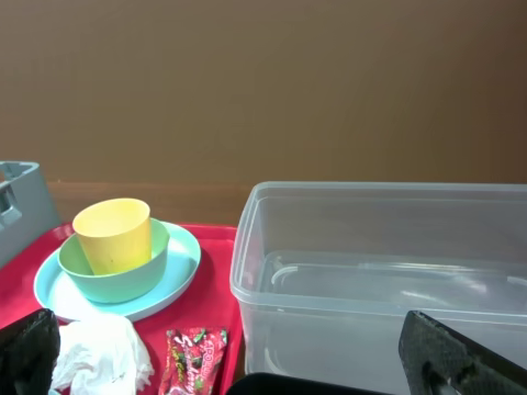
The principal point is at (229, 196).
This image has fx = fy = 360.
Find the displacement vector from the gripper fingertips to the red snack wrapper, in millimetres, with components along the camera axes, x forward, y left, z up.
213, 28, -94
